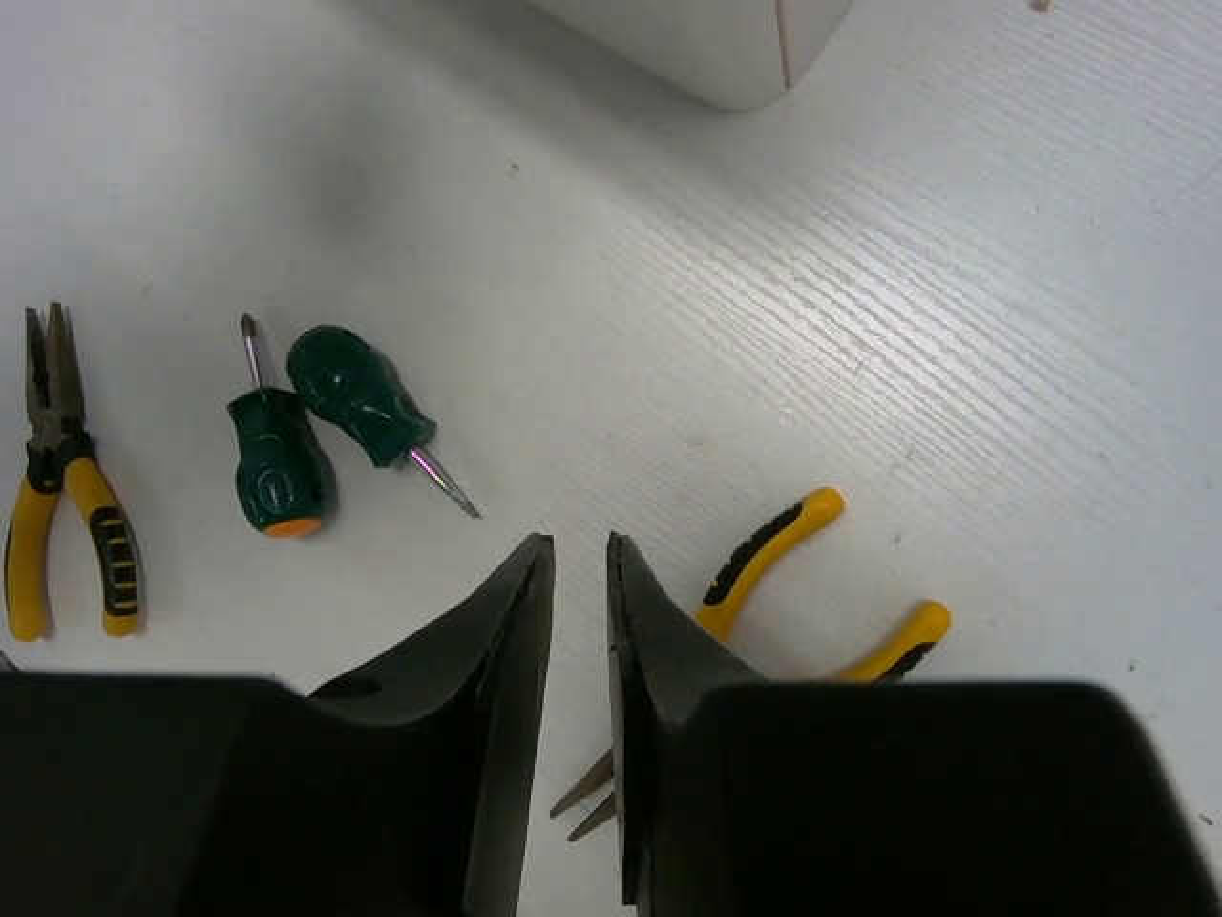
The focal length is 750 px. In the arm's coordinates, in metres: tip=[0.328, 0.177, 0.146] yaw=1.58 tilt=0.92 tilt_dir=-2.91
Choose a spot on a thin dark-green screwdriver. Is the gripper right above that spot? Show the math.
Thin dark-green screwdriver: at (340, 377)
Going straight down, the gripper lands at: (695, 515)
Error right in the picture ~ -0.132 m
Error up in the picture ~ 0.051 m
Picture right, in the arm's axes = (cos(yaw), sin(yaw)) = (cos(1.58), sin(1.58)) = (-0.009, 1.000)
Picture up, in the arm's axes = (-sin(yaw), cos(yaw)) = (-1.000, -0.009)
Move = error right * picture right + error up * picture up = -0.132 * (-0.009, 1.000) + 0.051 * (-1.000, -0.009) = (-0.050, -0.132) m
Goal = tip + move = (0.328, 0.177) + (-0.050, -0.132) = (0.278, 0.045) m
Length of the move = sqrt((-0.050)**2 + (-0.132)**2) = 0.141 m
Lined up (within 0.02 m)? 0.141 >= 0.02, so no
